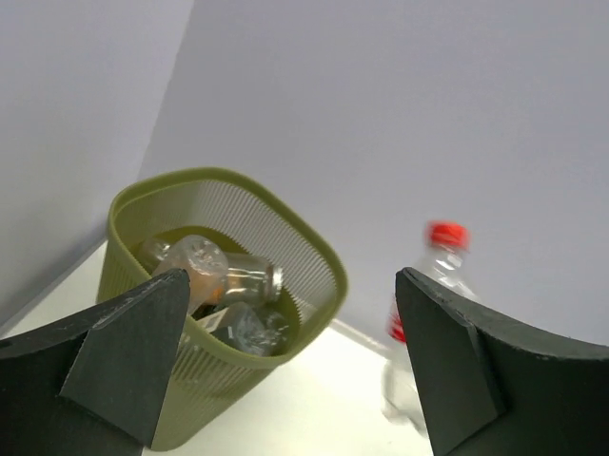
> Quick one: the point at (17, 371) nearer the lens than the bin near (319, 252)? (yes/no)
yes
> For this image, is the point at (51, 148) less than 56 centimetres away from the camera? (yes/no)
yes
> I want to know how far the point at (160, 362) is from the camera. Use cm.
Approximately 12.2 centimetres.
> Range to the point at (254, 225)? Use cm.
The depth is 53.4 centimetres.
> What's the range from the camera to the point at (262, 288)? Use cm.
Somewhere near 48.8 centimetres.
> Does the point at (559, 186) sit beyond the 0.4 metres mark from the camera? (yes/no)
yes
